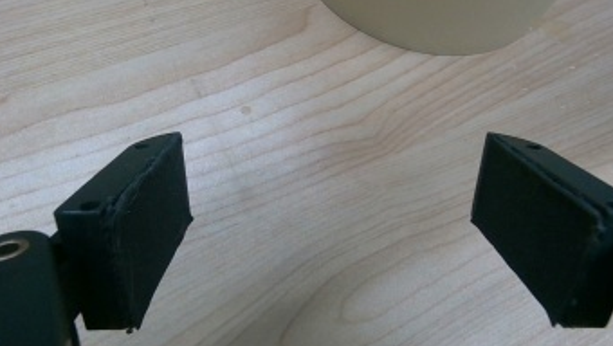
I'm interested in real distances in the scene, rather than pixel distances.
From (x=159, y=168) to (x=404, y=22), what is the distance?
0.130 meters

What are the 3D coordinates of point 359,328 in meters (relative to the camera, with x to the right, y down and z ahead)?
(0.018, 0.052, 0.131)

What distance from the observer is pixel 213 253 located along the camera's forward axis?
0.136 meters

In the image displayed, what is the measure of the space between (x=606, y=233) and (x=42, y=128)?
0.173 meters

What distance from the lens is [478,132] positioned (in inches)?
6.62

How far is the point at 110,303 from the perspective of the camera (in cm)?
7.4

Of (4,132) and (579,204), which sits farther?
(4,132)

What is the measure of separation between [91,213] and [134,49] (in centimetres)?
12.1

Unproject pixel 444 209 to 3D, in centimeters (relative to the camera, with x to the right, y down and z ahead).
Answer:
(5.4, 1.4, 15.2)

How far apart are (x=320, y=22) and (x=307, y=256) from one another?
0.111m

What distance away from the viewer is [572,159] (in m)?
0.167

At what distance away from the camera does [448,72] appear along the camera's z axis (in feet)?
0.590

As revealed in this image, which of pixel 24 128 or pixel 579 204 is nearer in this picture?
pixel 579 204

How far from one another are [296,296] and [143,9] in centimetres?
14.3

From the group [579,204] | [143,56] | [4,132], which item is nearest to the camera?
[579,204]

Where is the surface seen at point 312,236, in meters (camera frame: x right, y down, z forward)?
(0.002, 0.023, 0.142)

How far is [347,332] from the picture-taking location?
130mm

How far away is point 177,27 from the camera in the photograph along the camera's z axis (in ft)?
0.573

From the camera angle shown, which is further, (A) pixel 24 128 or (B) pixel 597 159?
(B) pixel 597 159

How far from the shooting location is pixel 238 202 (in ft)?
0.474

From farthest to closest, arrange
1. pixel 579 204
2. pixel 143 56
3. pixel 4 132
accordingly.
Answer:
pixel 143 56
pixel 4 132
pixel 579 204

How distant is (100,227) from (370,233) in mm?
97

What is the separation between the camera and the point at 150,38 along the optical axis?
170 millimetres
